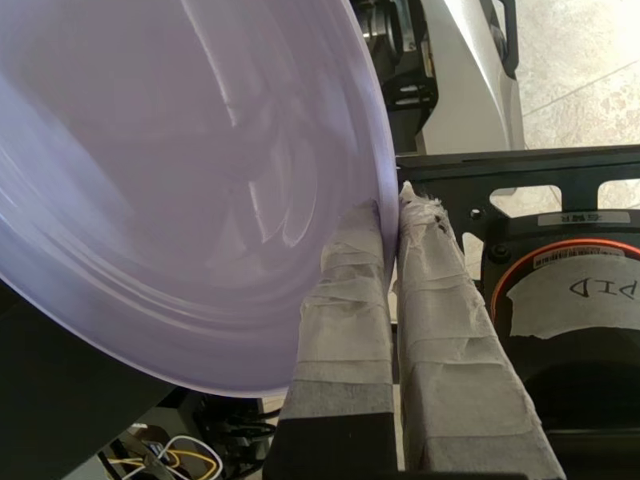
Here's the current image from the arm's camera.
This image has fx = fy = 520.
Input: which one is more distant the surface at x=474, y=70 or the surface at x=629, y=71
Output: surface at x=629, y=71
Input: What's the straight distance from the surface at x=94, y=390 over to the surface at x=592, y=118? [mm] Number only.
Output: 1037
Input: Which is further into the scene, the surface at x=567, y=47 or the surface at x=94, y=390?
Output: surface at x=567, y=47
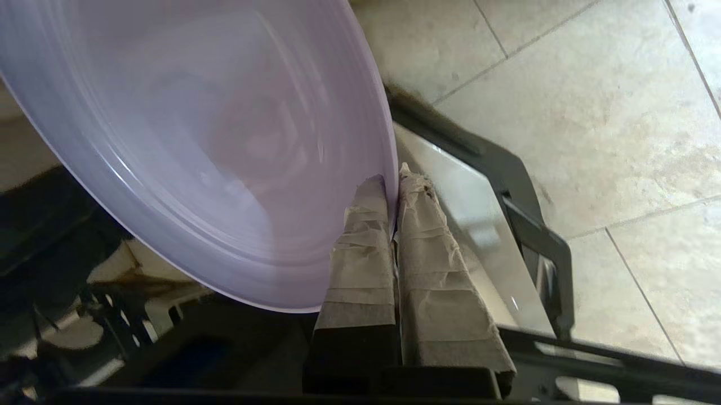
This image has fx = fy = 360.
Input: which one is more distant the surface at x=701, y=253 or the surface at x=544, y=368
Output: surface at x=701, y=253
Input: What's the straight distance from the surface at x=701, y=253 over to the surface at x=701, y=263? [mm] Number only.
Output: 20
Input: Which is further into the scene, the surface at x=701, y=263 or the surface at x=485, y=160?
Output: surface at x=701, y=263
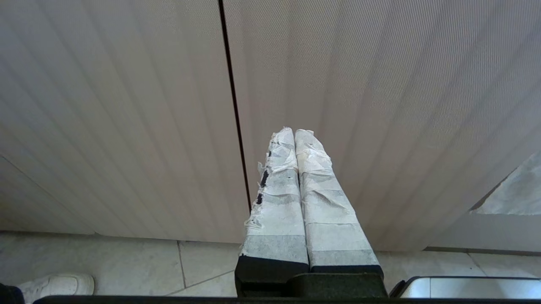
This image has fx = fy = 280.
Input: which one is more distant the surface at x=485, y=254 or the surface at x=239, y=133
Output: surface at x=485, y=254
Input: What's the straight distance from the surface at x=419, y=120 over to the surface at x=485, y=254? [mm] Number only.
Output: 597
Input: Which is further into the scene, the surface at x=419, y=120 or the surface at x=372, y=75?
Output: surface at x=419, y=120
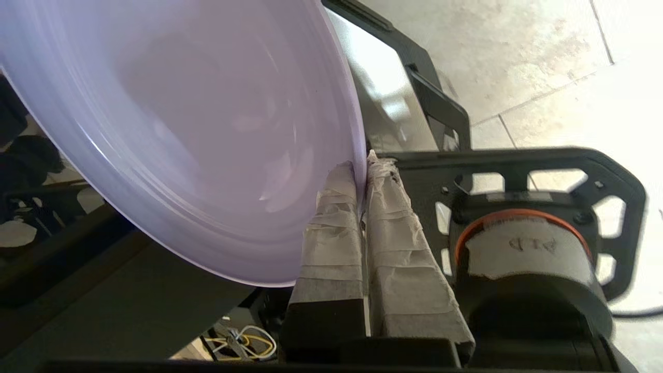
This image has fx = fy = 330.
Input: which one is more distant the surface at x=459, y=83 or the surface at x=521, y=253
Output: surface at x=459, y=83
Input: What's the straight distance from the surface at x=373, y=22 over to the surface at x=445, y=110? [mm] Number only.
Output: 155
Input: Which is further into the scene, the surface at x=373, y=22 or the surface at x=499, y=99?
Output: surface at x=499, y=99
